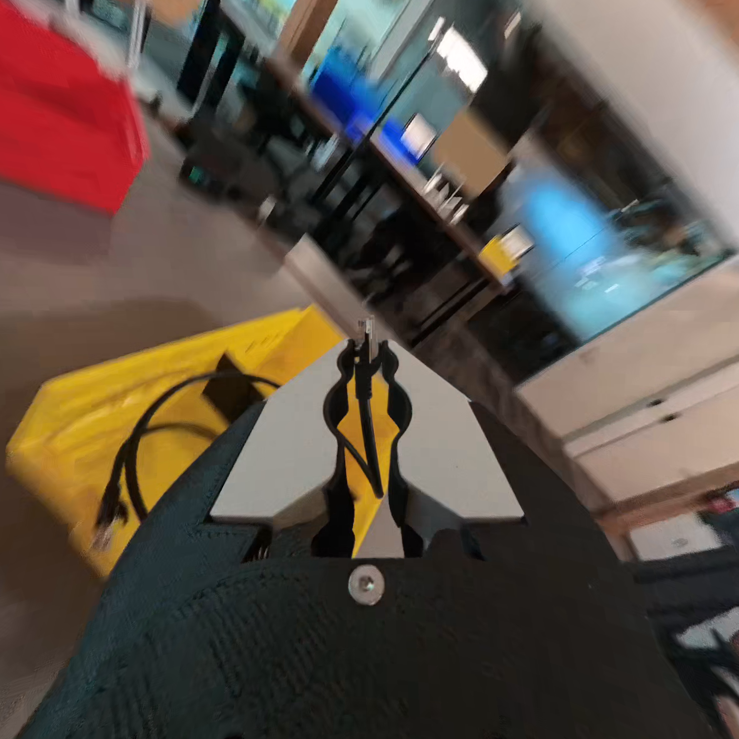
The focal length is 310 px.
Tell me the distance from the viewpoint to the point at column 340, row 239. (Unit: m) ~2.36 m
Tell me the distance from the viewpoint to the point at column 708, row 199. (Unit: m) ~2.82 m
Is it the point at column 5, row 283 or the point at column 392, row 27 that's closer to the camera? the point at column 5, row 283
From the camera, how far is the point at column 359, row 47 (m)? ~3.43 m
